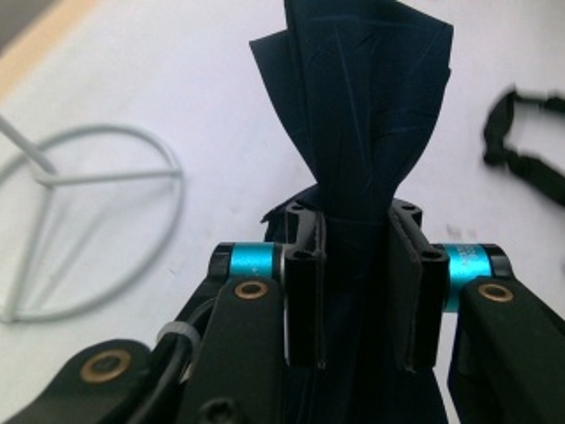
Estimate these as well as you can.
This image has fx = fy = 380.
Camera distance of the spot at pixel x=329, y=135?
76 millimeters

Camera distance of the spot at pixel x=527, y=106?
238 millimeters

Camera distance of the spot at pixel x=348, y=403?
87 millimeters

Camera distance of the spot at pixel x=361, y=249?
82 millimeters

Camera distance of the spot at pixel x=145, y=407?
52 millimeters

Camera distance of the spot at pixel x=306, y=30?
71 millimeters

